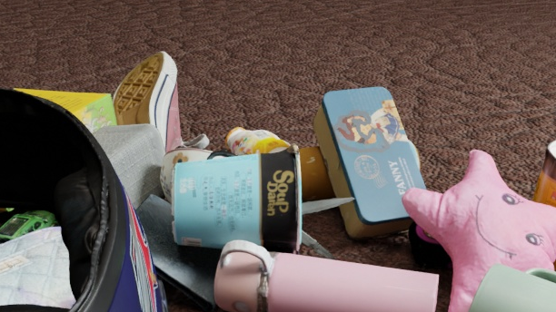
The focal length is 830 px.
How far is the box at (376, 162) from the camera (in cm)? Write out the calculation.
Edge pixels: (349, 89), (395, 233)
Physical span ≈ 16.8 cm
Span in the image = √((395 − 349)² + (233 − 89)²) = 151 px
Depth = focal length × physical span ÷ span in the image = 830 × 16.8 ÷ 151 = 92.3 cm
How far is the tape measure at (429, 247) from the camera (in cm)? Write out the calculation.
Edge pixels: (408, 233), (449, 267)
Physical span ≈ 5.7 cm
Span in the image = √((449 − 408)² + (267 − 233)²) = 53 px
Depth = focal length × physical span ÷ span in the image = 830 × 5.7 ÷ 53 = 89.3 cm
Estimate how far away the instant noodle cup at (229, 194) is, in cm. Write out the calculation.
Edge pixels: (172, 200), (302, 200)
Physical span ≈ 12.4 cm
Span in the image = 302 − 172 = 130 px
Depth = focal length × physical span ÷ span in the image = 830 × 12.4 ÷ 130 = 79.2 cm
